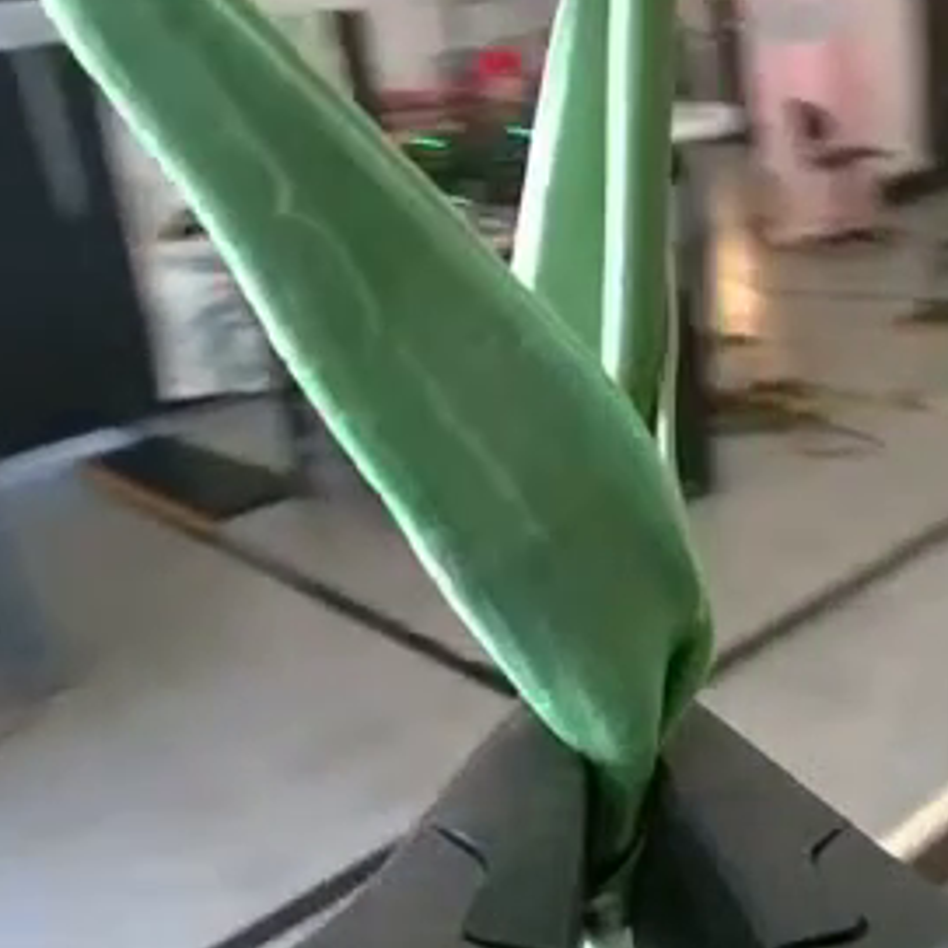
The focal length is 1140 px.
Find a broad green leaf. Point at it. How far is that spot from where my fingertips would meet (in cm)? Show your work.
Where the fingertips would meet: pixel (605, 743), depth ~ 11.0 cm
Broad green leaf: pixel (498, 442), depth ~ 8.5 cm
Ahead = object depth - fingertip depth = 8.5 - 11.0 = -2.5 cm
Right of the fingertips ~ -1.0 cm
Down from the fingertips ~ -2.7 cm
Total distance = sqrt(ahead**2 + right**2 + down**2) = sqrt((-2.5)**2 + (-1.0)**2 + (-2.7)**2) = 3.8 cm
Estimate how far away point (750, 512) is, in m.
3.324
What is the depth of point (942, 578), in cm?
274.6
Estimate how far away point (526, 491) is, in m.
0.086
